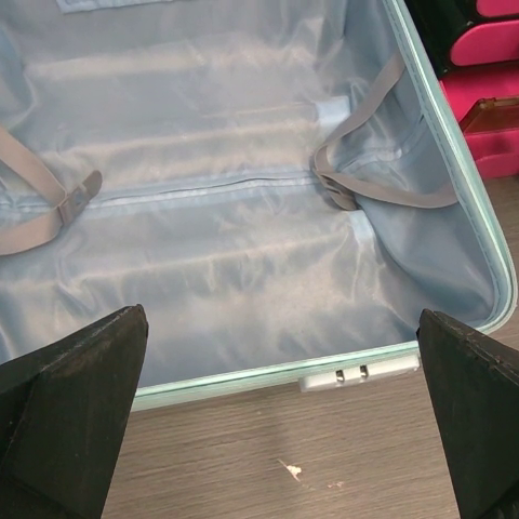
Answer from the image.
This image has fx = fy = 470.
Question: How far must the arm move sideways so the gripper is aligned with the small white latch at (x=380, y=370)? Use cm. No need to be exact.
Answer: Estimate: 6 centimetres to the right.

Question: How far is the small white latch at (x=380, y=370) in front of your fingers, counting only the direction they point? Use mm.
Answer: 64 millimetres ahead.

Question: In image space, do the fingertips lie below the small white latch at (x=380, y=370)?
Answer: No.

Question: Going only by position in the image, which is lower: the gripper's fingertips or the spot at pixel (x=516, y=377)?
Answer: In the image, the spot at pixel (x=516, y=377) appears lower than the gripper's fingertips.

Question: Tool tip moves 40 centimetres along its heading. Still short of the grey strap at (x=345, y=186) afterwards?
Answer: No

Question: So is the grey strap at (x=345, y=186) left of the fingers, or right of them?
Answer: That's right.

